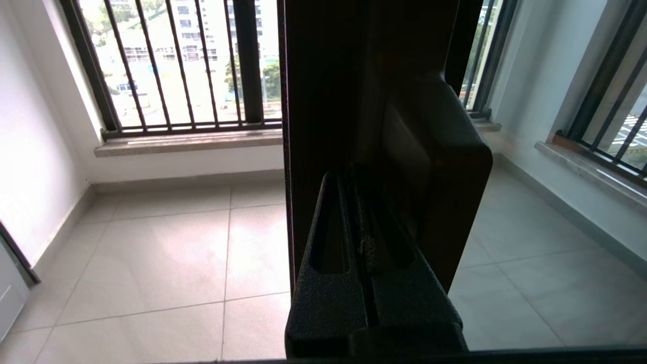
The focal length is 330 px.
Measured from the camera, the farther of pixel (x=25, y=246) and pixel (x=127, y=198) is pixel (x=127, y=198).
Measured point to point, pixel (x=555, y=120) and pixel (x=209, y=305) are 7.1 ft apart.
Along the camera's viewing axis, pixel (x=555, y=120) is 6.4 ft out.
Pixel (x=209, y=305) has a depth from the camera of 4.1 ft.
Along the camera's viewing axis, pixel (x=274, y=101) is 6.4 ft out.
Measured from the camera, pixel (x=114, y=26) is 5.4 ft away.
